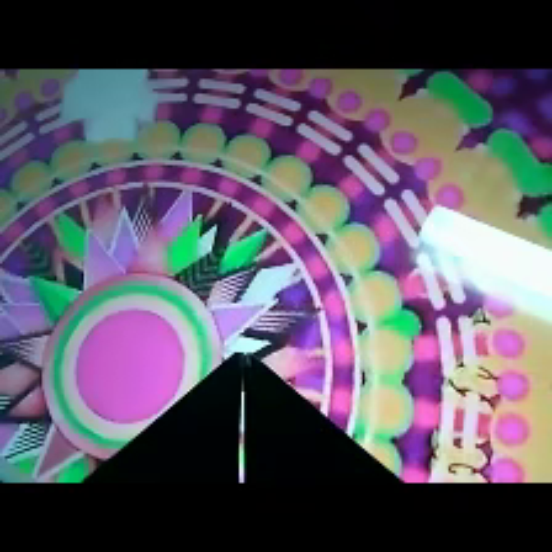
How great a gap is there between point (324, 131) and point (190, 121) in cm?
10.1

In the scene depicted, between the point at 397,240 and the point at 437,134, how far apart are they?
0.265 feet

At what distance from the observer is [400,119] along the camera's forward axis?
0.396 meters

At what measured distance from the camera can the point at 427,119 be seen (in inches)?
15.42

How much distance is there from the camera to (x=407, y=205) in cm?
38.0

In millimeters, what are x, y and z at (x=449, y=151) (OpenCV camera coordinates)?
(143, -105, 383)

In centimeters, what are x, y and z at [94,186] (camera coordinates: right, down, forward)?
(-11.0, -9.2, 43.0)

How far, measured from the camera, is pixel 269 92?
0.420m

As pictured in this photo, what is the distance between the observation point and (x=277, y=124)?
41.2 centimetres

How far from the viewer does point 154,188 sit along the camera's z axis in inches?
16.48

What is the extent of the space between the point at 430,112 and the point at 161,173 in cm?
19.6

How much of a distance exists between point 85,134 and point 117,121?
0.027 metres

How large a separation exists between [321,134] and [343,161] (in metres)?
0.027

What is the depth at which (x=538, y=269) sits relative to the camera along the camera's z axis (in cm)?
35.4

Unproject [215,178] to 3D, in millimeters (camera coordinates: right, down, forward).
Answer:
(-17, -93, 411)

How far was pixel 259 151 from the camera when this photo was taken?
409 millimetres

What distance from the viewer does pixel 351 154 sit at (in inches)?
15.61

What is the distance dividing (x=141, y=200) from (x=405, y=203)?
0.188 m
